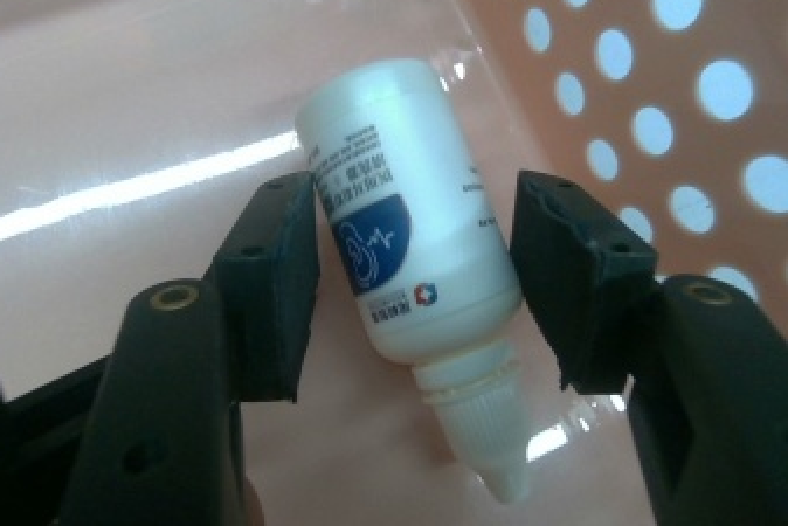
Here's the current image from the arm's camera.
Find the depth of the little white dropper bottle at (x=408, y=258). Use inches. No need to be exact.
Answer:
Approximately 3 inches
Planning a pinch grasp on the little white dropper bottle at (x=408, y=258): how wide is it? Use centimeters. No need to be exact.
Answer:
Approximately 3 centimeters
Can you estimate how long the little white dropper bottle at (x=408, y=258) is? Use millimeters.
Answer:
Approximately 81 millimeters
